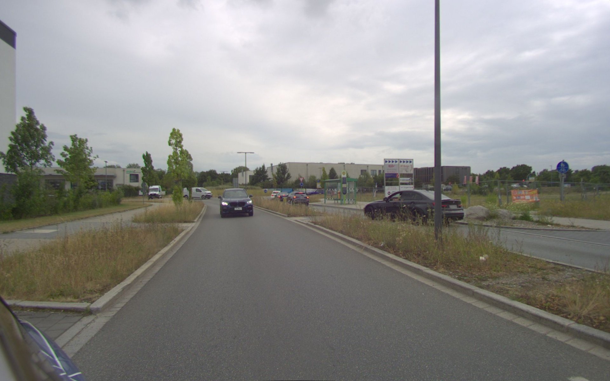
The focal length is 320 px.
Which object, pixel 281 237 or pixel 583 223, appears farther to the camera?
pixel 583 223

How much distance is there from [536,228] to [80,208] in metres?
29.1

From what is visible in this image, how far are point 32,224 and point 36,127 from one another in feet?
34.5

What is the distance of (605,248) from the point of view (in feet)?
25.2

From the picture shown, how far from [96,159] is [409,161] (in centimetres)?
3232

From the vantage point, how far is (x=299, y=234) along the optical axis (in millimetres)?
10382

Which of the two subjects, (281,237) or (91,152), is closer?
(281,237)

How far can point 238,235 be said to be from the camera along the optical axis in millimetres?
10677

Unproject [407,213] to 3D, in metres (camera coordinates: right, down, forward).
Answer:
(3.04, 0.66, 8.95)

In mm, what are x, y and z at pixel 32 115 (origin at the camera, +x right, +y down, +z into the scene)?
(-17272, -4672, 20459)

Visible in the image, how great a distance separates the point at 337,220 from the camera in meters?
12.1

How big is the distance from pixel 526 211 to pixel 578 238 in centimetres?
471

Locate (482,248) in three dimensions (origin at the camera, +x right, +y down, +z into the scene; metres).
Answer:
(3.61, 1.14, 6.29)

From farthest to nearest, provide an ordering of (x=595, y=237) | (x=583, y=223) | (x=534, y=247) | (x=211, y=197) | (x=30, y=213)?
(x=211, y=197) → (x=30, y=213) → (x=583, y=223) → (x=595, y=237) → (x=534, y=247)

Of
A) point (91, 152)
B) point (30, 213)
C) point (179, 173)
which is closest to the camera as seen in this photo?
point (30, 213)

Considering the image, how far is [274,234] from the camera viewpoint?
1071 cm

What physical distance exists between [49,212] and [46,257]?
16280mm

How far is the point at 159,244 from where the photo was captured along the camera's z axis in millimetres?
8215

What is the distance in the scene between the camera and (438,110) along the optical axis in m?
6.76

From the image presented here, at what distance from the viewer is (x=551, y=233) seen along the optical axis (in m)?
10.2

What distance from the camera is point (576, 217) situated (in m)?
14.4

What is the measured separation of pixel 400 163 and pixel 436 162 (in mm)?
14914

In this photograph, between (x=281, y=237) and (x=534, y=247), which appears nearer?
(x=534, y=247)
